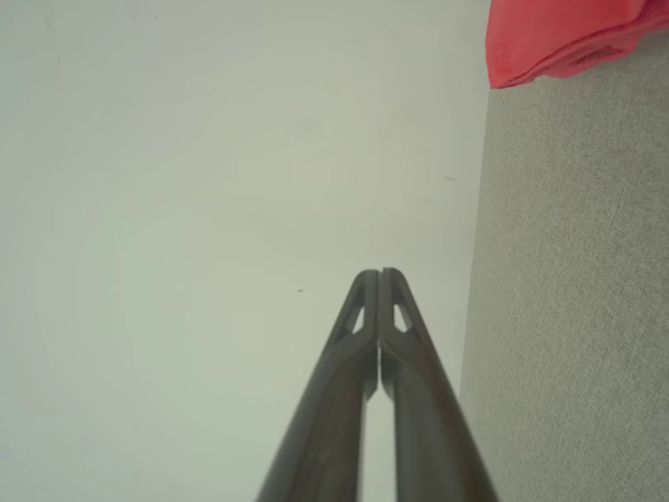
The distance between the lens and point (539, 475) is 25 cm.
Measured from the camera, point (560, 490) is 22 cm away.
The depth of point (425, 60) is 52 cm.
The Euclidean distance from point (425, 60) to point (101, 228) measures 52 cm.
